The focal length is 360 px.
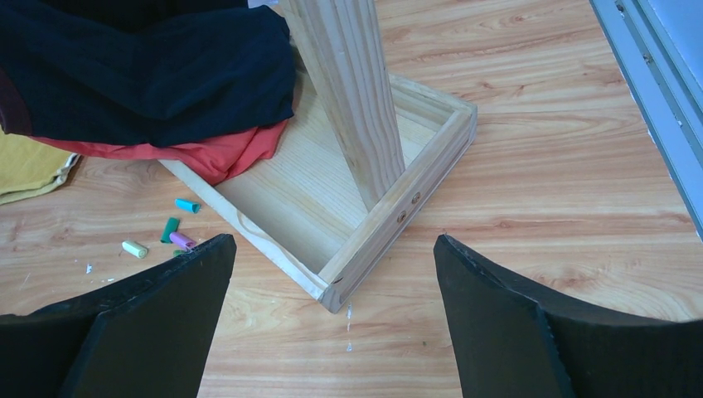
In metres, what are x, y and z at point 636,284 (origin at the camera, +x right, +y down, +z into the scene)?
(0.230, 0.070, 0.282)

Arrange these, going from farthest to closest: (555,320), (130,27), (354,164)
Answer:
(130,27) → (354,164) → (555,320)

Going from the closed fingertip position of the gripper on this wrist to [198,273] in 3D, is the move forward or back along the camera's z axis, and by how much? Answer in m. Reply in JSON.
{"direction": "back", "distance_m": 0.035}

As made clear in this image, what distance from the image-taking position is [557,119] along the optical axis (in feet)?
1.223

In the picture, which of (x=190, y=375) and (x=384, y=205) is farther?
(x=384, y=205)

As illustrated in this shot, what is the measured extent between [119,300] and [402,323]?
0.871 feet

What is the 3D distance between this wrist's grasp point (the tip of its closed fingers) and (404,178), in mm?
181

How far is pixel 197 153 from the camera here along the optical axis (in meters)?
0.410

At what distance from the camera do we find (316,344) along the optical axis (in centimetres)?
31.9

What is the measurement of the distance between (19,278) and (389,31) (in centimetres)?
58.8

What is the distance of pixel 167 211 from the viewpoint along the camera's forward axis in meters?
0.442

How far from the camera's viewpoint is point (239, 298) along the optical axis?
1.180 feet

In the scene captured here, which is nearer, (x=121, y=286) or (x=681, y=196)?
(x=121, y=286)

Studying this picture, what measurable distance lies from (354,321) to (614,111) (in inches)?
13.23

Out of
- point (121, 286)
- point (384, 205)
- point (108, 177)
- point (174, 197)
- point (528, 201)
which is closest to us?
point (121, 286)

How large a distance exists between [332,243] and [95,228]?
32.7cm

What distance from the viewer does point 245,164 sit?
42.7 centimetres

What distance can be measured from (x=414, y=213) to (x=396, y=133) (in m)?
0.099

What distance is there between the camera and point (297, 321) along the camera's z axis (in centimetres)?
33.4

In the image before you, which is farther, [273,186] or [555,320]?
[273,186]

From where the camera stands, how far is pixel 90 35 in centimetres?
32.9

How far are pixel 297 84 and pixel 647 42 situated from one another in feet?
1.399

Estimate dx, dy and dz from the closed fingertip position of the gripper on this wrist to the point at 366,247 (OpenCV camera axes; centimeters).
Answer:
(2.1, 2.3, 15.5)

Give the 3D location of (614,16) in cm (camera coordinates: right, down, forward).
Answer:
(33.5, -22.7, 44.4)

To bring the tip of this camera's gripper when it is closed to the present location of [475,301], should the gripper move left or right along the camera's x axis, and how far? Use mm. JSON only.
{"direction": "right", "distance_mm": 43}

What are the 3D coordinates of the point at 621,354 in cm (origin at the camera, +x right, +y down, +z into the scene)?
(3.8, 2.2, 5.0)

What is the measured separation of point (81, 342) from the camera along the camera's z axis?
65 mm
